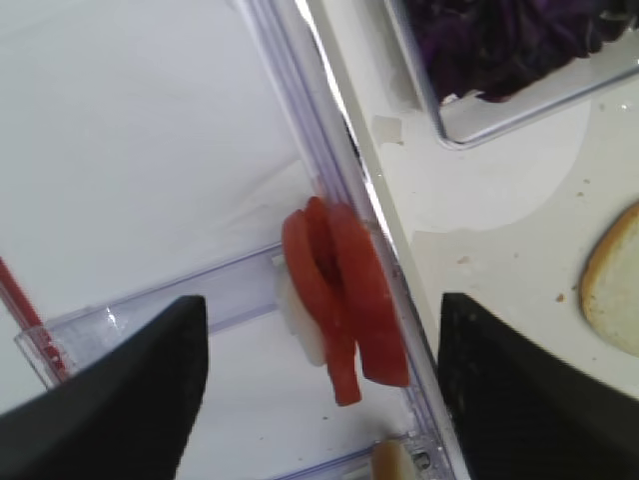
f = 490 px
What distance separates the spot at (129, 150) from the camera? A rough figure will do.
22 centimetres.
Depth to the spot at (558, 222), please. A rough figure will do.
24 centimetres.
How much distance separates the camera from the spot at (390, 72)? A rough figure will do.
21 centimetres.
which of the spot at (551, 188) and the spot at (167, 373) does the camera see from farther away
The spot at (551, 188).
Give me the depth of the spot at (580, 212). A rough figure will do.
24 centimetres.
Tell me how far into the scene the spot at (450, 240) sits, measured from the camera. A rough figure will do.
24 centimetres.
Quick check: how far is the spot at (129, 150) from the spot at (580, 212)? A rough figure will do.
21 centimetres.
